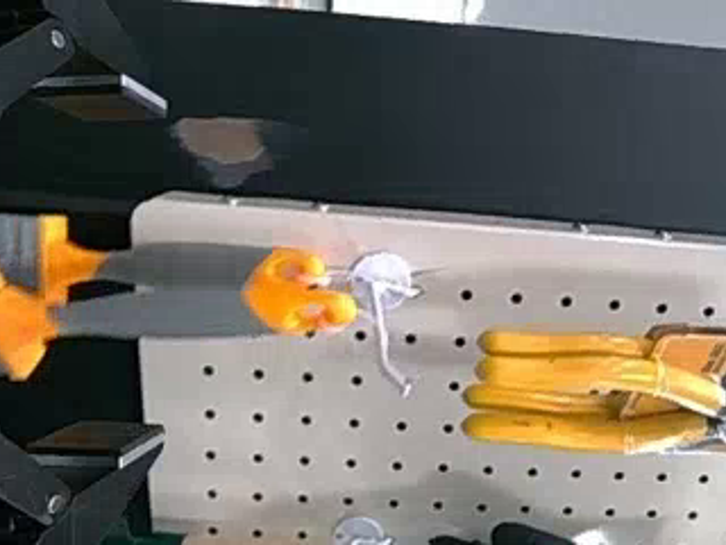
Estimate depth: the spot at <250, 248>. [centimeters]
26.7
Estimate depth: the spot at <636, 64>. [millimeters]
274
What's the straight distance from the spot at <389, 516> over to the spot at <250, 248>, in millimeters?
197
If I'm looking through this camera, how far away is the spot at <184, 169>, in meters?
0.307
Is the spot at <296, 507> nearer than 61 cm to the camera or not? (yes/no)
Yes
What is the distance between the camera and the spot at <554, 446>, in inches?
8.3
